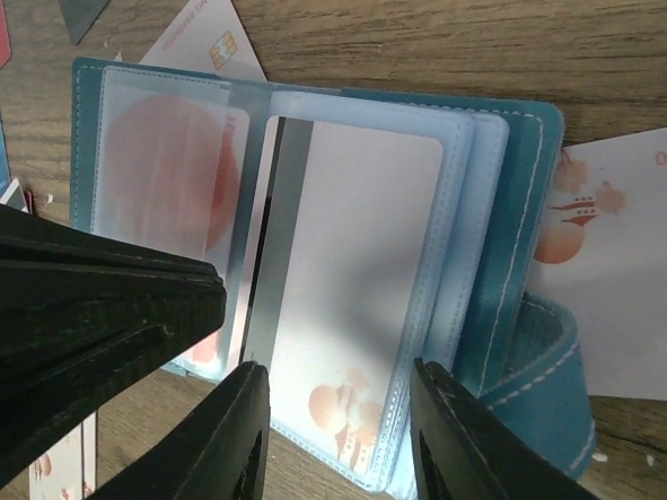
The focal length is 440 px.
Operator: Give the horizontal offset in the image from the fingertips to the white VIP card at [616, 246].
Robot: My estimate is 5.8 centimeters right.
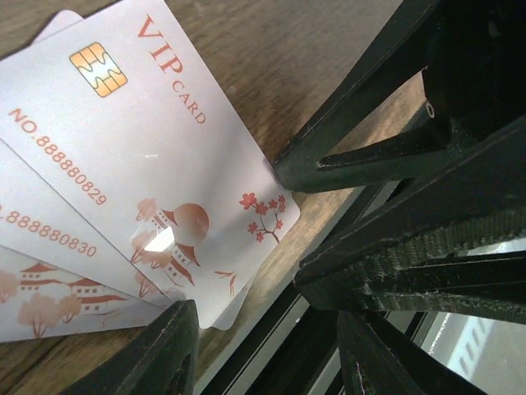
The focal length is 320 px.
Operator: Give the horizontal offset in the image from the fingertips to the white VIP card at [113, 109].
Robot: My estimate is 4.0 centimeters left.
